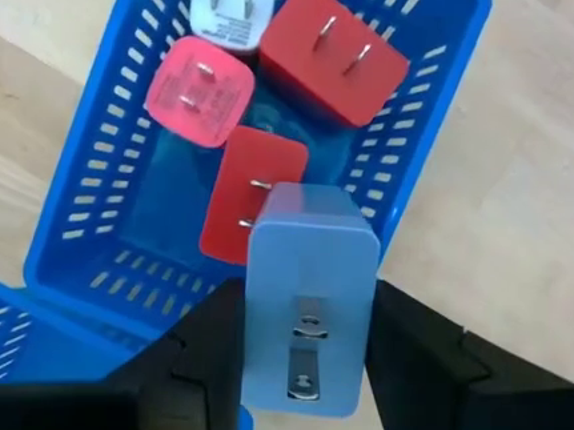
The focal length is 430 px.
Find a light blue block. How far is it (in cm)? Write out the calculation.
Position in the image: (313, 238)
Edge pixels: (246, 292), (371, 306)
Size in the image = sqrt((371 - 246)^2 + (306 - 292)^2) = 126 px
Actual size ≈ 2.6 cm
Depth = focal length * actual size / size in the image = 430 * 2.6 / 126 = 8.9 cm
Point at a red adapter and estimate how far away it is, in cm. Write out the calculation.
Position in the image: (328, 56)
Edge pixels: (274, 16), (386, 101)
Size in the image = sqrt((386 - 274)^2 + (101 - 16)^2) = 141 px
Actual size ≈ 4.5 cm
Depth = focal length * actual size / size in the image = 430 * 4.5 / 141 = 13.7 cm
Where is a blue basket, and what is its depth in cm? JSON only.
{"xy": [117, 265], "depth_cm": 17.8}
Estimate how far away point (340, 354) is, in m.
0.091
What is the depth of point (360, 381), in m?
0.091
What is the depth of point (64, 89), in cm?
19.4
